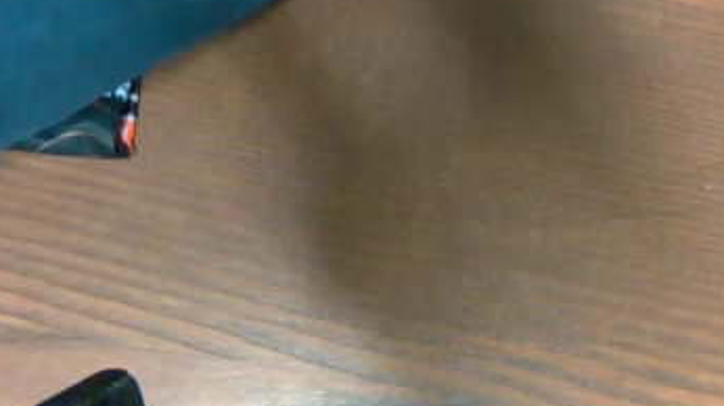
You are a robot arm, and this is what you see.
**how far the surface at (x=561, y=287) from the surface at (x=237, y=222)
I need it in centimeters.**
The distance is about 13.0 cm.

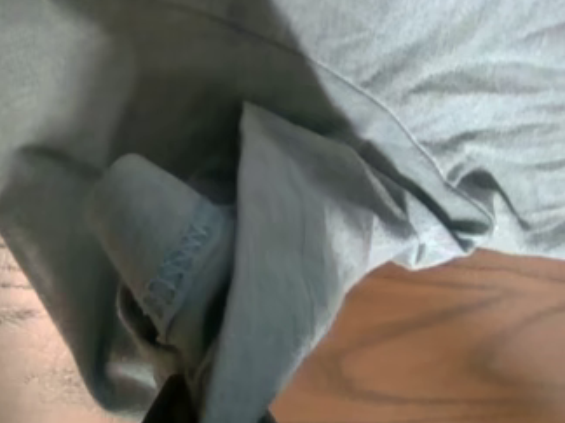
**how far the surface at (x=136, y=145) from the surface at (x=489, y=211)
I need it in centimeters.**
The distance is about 14.4 cm.

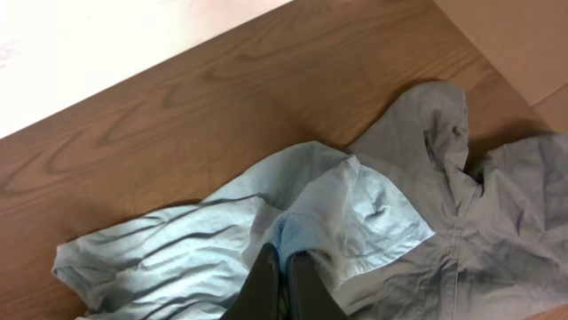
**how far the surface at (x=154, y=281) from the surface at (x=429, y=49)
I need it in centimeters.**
The distance is about 62.0 cm.

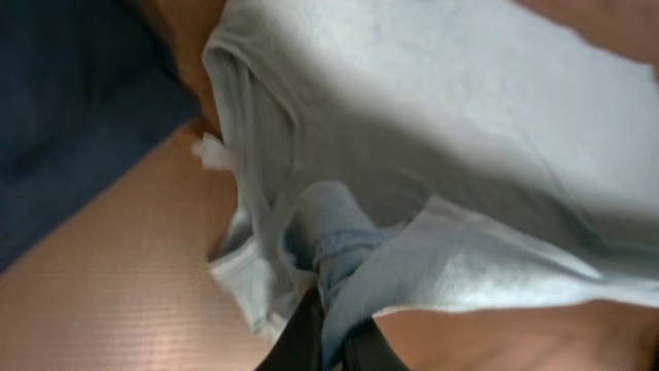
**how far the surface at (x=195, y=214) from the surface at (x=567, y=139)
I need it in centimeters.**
The distance is about 43.9 cm.

